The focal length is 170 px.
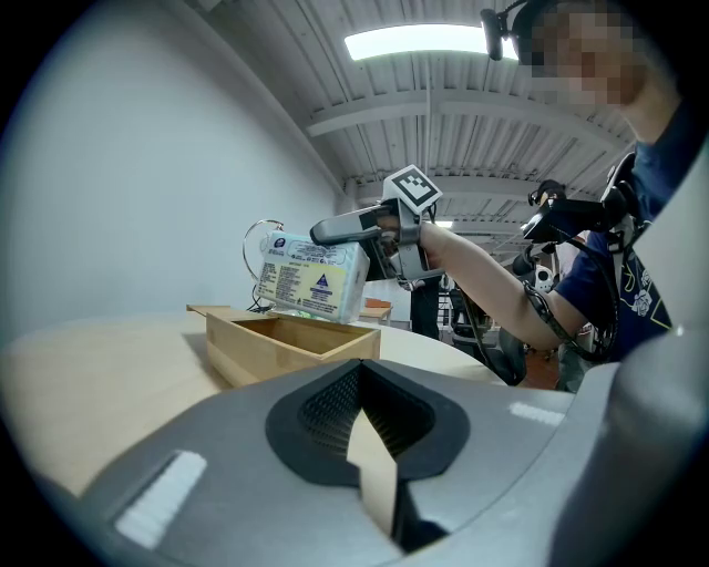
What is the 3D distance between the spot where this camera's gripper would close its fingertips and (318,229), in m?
0.15

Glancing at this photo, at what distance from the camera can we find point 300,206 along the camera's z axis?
185.0 cm

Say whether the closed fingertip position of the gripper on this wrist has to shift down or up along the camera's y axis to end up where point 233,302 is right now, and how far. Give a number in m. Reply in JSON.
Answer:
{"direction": "down", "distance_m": 0.108}

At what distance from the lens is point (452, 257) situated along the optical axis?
22.5 centimetres

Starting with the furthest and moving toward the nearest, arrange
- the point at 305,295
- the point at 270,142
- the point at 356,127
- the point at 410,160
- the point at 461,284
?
the point at 410,160, the point at 356,127, the point at 270,142, the point at 461,284, the point at 305,295

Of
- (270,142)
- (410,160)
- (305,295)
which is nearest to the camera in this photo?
(305,295)

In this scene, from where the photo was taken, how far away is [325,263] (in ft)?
0.62

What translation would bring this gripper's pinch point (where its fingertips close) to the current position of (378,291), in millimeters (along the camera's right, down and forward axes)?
(534, 198, 3952)

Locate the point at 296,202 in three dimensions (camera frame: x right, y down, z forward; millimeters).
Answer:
(-693, -923, 1771)

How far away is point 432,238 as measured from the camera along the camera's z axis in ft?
0.73

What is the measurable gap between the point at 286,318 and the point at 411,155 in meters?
3.12

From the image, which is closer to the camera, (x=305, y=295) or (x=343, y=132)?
(x=305, y=295)

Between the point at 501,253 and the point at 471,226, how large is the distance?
1.90 metres

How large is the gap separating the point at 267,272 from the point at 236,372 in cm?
12.7

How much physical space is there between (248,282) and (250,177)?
2.942 ft

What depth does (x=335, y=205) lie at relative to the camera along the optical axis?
2.74 m

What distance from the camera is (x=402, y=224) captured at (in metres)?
0.20

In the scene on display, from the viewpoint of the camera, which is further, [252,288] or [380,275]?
[252,288]

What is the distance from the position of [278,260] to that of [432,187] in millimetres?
234

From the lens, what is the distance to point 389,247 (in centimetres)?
24.7

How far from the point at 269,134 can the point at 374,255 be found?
1930 mm

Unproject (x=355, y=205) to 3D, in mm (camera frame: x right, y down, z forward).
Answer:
(-21, -1398, 2905)

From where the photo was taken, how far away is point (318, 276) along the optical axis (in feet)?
0.61

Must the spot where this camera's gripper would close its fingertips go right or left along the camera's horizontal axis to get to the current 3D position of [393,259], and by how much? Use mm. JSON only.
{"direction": "right", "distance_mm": 43}

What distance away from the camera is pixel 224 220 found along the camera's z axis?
98.6 cm

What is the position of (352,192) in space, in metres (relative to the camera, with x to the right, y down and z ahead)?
(-0.062, -1.653, 2.866)
